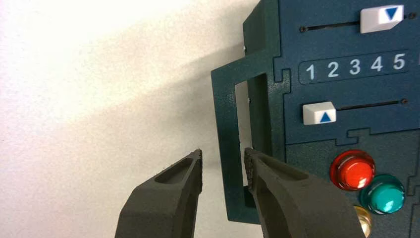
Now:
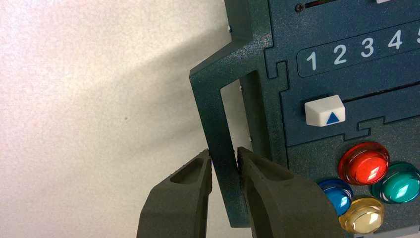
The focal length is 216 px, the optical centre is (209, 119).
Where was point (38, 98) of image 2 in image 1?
[101, 146]
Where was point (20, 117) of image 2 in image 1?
[83, 160]
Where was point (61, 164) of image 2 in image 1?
[107, 203]
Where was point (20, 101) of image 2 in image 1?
[87, 147]
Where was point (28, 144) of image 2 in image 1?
[84, 183]
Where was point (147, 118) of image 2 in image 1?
hidden
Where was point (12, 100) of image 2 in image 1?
[80, 146]
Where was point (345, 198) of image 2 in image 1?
out of view
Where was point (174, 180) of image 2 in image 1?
on the gripper
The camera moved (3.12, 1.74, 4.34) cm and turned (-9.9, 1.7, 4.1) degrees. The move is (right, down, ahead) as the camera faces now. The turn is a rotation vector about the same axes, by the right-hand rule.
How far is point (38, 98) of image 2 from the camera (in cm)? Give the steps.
Match in image 1: (101, 146)
Lens distortion: small
With the camera's turn undone = (101, 146) rotated by (9.9, -1.7, -4.1) degrees = (95, 117)
Disparity in x = 95 - 38 = 57 px
Pixels from centre = 95 - 209 = -114 px
Depth = (focal length * move right - pixels from centre * move ahead) / disparity = (216 * 3.12 - (-114) * 4.34) / 57 = (673.92 - (-494.76)) / 57 = 1168.68 / 57 = 20.5 cm
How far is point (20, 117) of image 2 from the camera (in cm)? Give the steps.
Match in image 1: (83, 160)
Lens distortion: small
With the camera's turn undone = (83, 160) rotated by (9.9, -1.7, -4.1) degrees = (79, 132)
Disparity in x = 79 - 20 = 59 px
Pixels from centre = 79 - 209 = -130 px
Depth = (focal length * move right - pixels from centre * move ahead) / disparity = (216 * 3.12 - (-130) * 4.34) / 59 = (673.92 - (-564.2)) / 59 = 1238.12 / 59 = 21.0 cm
